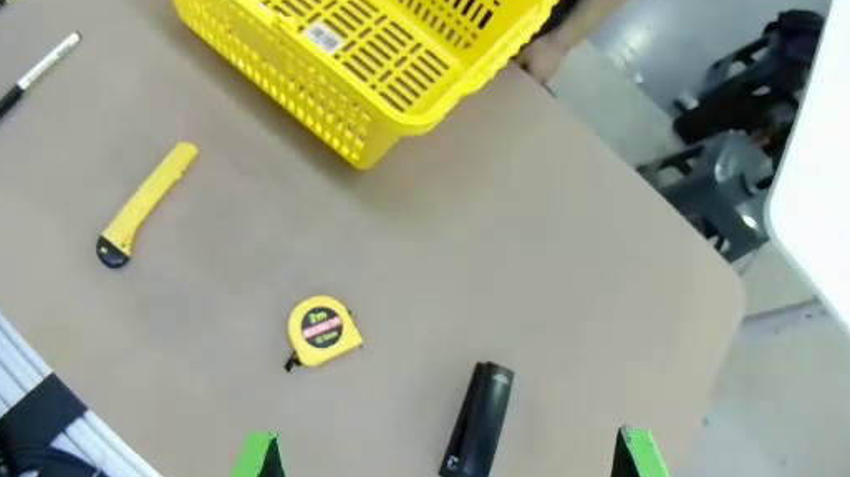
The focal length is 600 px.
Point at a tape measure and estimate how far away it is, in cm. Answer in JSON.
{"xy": [320, 328], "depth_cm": 53.7}
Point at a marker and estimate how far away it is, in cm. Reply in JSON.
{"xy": [4, 105], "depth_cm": 50.1}
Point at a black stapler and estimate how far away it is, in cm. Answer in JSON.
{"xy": [476, 436], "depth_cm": 53.5}
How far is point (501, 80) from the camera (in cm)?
68.9
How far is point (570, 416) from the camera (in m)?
0.612
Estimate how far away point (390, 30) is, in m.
0.658
